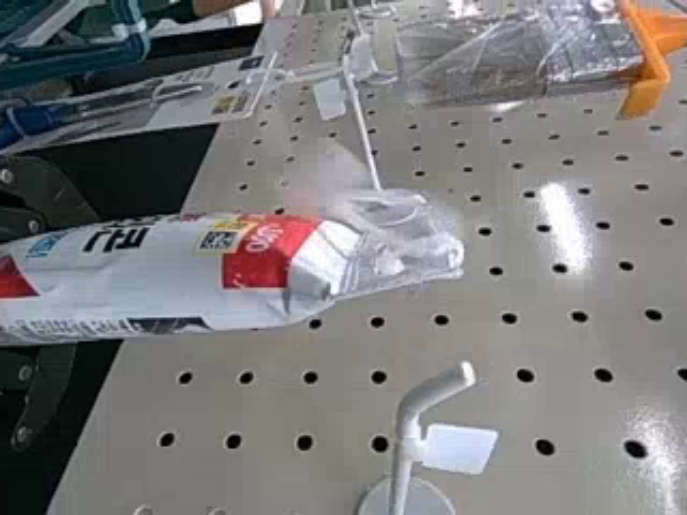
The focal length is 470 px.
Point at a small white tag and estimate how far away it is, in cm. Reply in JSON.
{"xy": [458, 447], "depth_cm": 9.3}
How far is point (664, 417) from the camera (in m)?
0.166
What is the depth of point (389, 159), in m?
0.308
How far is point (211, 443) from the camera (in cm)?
18.7
